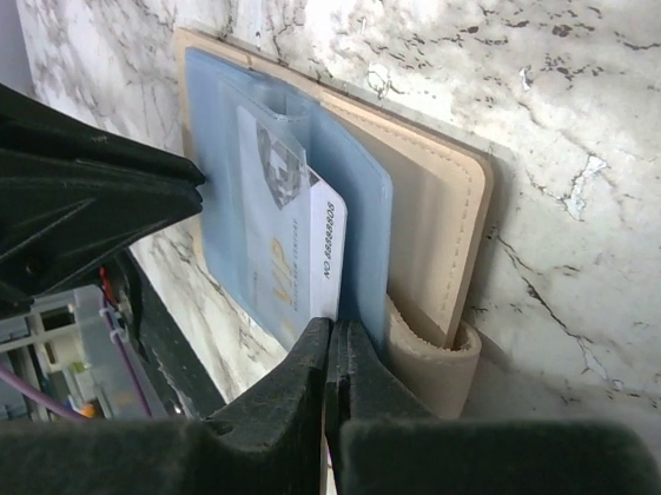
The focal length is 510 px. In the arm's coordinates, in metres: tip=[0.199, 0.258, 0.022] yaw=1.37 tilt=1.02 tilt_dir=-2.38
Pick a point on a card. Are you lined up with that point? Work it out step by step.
Card: pixel (326, 244)
Where the gripper would land if lowered straight down: (368, 315)
Error right in the picture ≈ 0.001 m
Error up in the picture ≈ 0.027 m
Picture right, in the arm's axes = (cos(yaw), sin(yaw)) = (cos(1.37), sin(1.37)) = (0.199, 0.980)
Picture up, in the arm's axes = (-sin(yaw), cos(yaw)) = (-0.980, 0.199)
Move = error right * picture right + error up * picture up = 0.001 * (0.199, 0.980) + 0.027 * (-0.980, 0.199) = (-0.026, 0.006) m
New position = tip + move = (0.199, 0.258) + (-0.026, 0.006) = (0.173, 0.264) m
Length of the move = sqrt((-0.026)^2 + 0.006^2) = 0.027 m
Lined up (within 0.02 m)? 0.027 >= 0.02, so no
